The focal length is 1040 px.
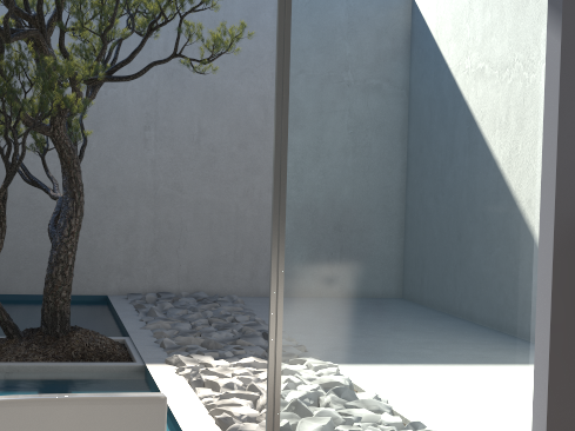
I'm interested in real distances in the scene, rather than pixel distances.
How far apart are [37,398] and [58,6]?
14.1 feet

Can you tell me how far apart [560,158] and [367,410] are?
1.02 meters

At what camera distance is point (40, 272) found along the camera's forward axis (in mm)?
8902

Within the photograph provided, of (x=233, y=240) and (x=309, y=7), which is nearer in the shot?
(x=309, y=7)

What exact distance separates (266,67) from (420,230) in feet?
19.7

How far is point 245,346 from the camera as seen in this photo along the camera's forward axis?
629 cm

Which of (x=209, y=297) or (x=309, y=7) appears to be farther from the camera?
(x=209, y=297)

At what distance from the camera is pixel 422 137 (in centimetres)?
346

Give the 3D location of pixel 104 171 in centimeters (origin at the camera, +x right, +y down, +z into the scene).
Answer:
(-161, -39, 900)

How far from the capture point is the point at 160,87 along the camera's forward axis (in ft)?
29.8

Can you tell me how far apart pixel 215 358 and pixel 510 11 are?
124 inches

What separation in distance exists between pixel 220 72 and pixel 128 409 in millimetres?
7782

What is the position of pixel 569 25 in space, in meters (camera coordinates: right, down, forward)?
(0.89, -0.61, 3.44)

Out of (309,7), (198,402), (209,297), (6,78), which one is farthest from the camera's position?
(209,297)

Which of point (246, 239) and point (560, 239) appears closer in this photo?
point (560, 239)

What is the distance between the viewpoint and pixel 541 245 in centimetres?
354

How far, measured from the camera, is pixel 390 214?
3.45m

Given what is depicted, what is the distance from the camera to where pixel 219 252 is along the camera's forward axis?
9271mm

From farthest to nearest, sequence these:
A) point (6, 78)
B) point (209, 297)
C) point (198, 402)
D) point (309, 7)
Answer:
point (209, 297) → point (6, 78) → point (198, 402) → point (309, 7)

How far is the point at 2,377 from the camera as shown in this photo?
216 inches

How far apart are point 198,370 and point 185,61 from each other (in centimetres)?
164

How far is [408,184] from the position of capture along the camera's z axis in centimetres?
346

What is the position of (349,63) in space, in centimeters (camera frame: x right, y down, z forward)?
(20, -49, 340)
